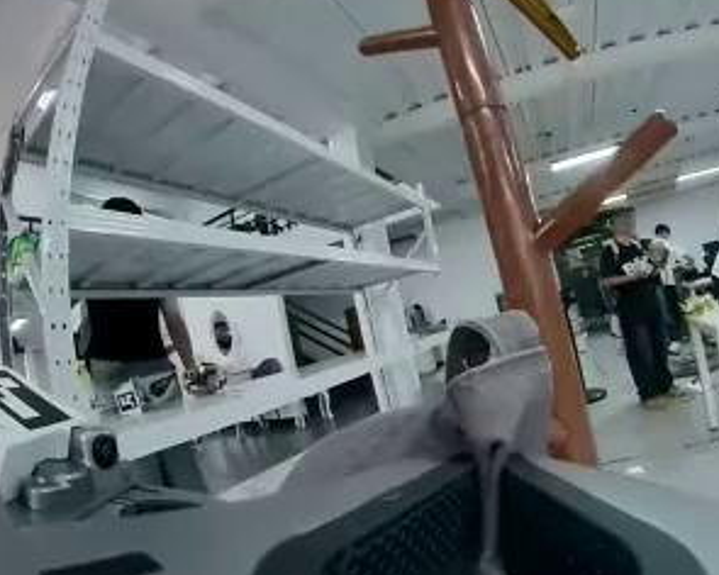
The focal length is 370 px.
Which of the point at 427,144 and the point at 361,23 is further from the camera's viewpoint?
the point at 427,144

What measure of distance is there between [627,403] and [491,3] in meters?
3.219

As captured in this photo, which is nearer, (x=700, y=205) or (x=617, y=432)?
(x=617, y=432)

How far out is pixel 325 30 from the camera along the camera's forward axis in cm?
213.7

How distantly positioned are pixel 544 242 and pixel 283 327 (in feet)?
15.075

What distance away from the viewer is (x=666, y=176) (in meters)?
4.036

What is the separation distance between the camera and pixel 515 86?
101.47 inches

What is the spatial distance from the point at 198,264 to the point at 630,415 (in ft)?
9.489

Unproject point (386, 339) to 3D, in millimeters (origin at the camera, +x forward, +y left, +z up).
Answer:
(2651, -180, -372)

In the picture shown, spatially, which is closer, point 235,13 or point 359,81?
point 235,13

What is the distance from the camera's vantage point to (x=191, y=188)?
1.681 meters

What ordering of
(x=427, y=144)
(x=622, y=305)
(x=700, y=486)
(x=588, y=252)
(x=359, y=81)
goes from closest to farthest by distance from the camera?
1. (x=700, y=486)
2. (x=622, y=305)
3. (x=359, y=81)
4. (x=427, y=144)
5. (x=588, y=252)

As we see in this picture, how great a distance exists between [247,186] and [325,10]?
1.204 meters

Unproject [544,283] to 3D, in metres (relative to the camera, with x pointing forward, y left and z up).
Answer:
(0.184, -0.100, 0.002)

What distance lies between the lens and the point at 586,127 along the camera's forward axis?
3.492m

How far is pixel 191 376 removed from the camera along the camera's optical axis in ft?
4.364

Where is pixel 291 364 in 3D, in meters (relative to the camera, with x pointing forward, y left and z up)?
(4.608, 0.833, -0.908)

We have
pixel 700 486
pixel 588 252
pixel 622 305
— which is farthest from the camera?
pixel 588 252

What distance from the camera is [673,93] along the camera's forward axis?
264.6 centimetres

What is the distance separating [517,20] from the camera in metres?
1.988

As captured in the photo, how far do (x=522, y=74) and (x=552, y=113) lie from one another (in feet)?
2.973

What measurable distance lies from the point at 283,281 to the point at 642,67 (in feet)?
10.318

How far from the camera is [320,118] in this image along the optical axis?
2.900 meters
